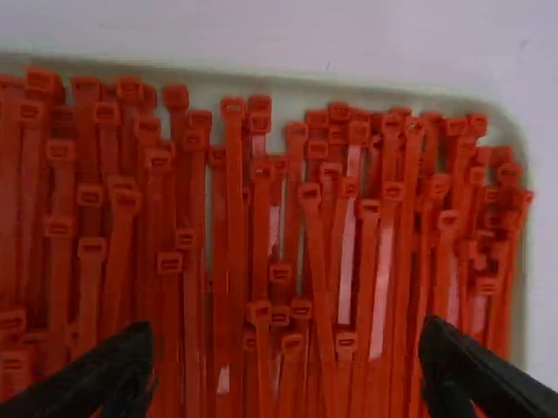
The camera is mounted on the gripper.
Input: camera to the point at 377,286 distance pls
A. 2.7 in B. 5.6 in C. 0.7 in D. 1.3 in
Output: B
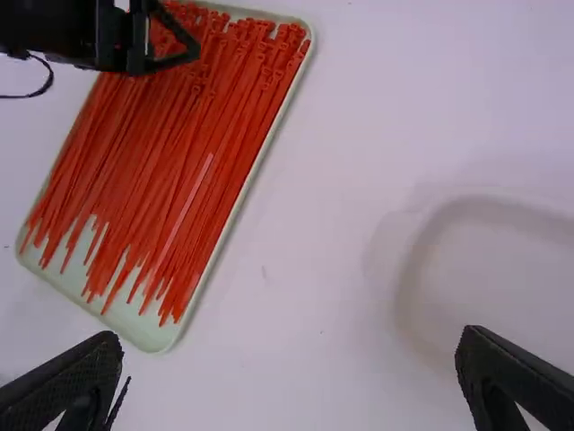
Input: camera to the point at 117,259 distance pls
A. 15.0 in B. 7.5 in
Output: A
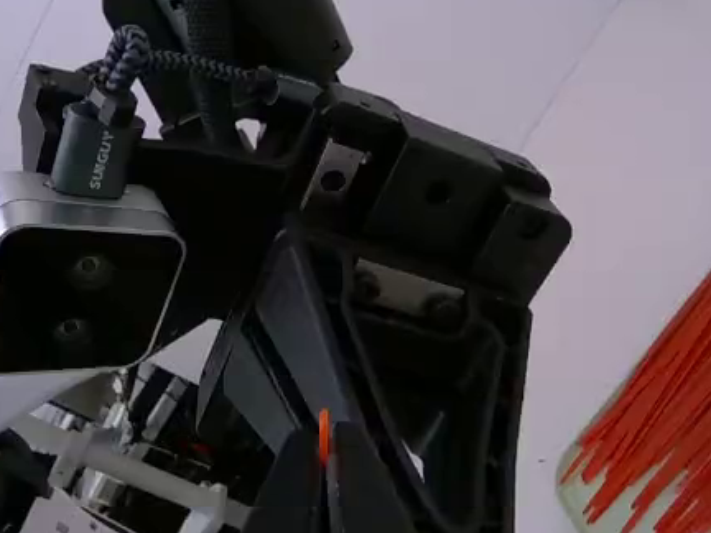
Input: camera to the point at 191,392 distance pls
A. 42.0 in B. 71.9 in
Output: B
